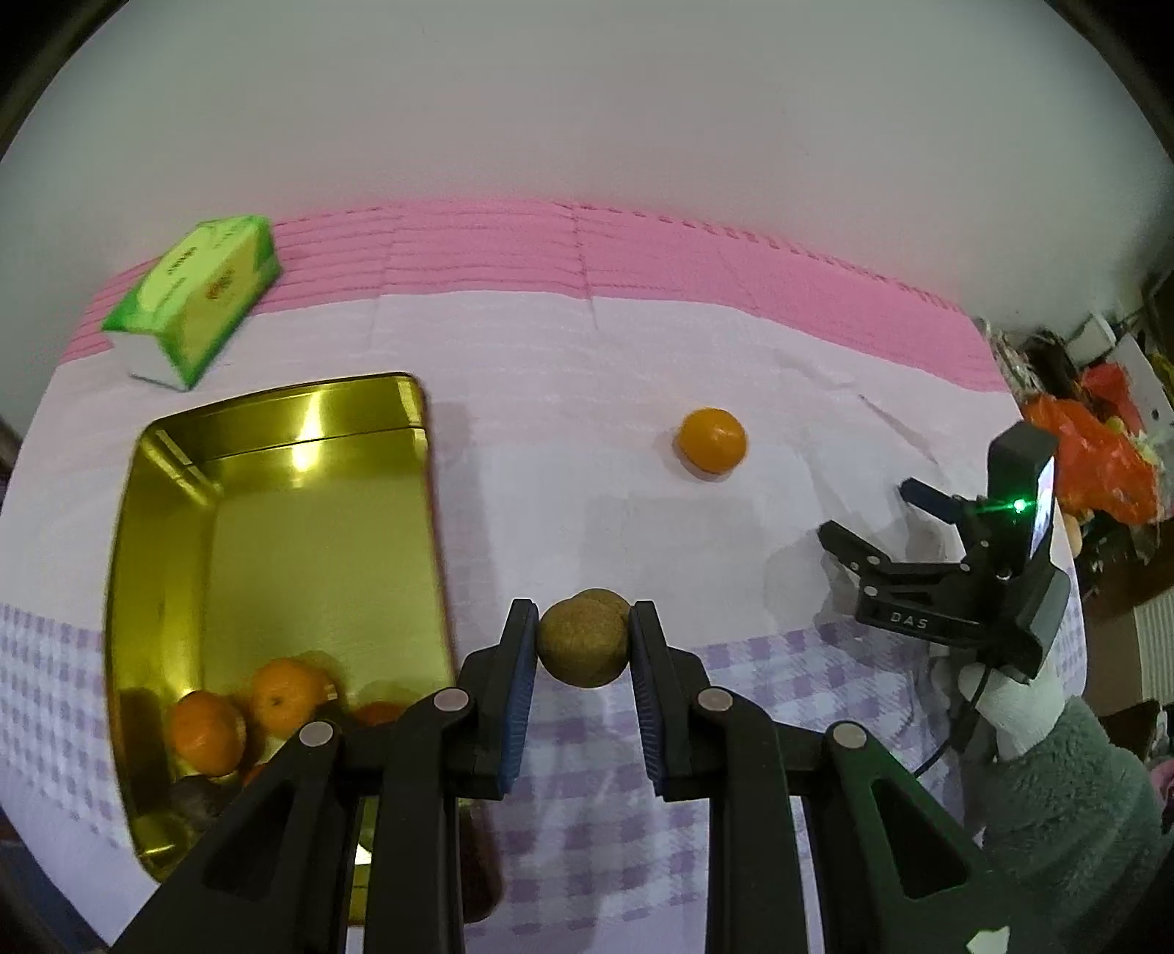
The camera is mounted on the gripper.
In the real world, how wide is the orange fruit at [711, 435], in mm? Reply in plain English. Side to side, the width of the orange fruit at [711, 435] is about 38 millimeters.
